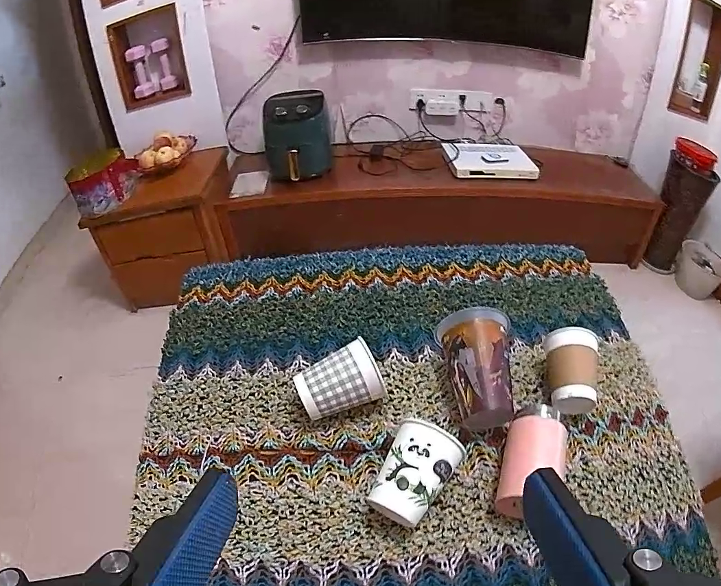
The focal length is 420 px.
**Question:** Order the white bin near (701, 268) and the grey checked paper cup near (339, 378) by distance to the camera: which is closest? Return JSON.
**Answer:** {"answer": "grey checked paper cup"}

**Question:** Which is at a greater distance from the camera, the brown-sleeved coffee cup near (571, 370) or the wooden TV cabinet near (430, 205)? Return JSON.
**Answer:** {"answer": "wooden TV cabinet"}

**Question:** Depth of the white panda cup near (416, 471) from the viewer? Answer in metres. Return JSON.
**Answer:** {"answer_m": 0.342}

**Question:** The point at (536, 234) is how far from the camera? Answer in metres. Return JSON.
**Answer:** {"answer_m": 1.541}

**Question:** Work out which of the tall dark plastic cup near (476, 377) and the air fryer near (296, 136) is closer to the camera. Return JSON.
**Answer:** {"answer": "tall dark plastic cup"}

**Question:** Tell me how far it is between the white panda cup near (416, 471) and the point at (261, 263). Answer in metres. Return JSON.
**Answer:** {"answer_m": 0.426}

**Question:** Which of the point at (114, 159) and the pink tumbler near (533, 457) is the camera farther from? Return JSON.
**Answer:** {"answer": "point at (114, 159)"}

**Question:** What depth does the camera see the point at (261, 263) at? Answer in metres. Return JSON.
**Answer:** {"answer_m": 0.655}

